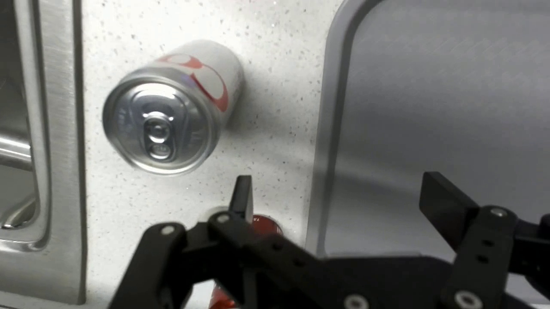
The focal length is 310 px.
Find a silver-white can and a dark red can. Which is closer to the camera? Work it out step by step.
Silver-white can: pixel (171, 112), depth ≈ 15.0 cm
Dark red can: pixel (266, 225), depth ≈ 29.9 cm
Comparison: 15.0 < 29.9
Answer: silver-white can
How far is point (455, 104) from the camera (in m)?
0.246
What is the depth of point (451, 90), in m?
0.241
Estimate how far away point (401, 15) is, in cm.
21.8
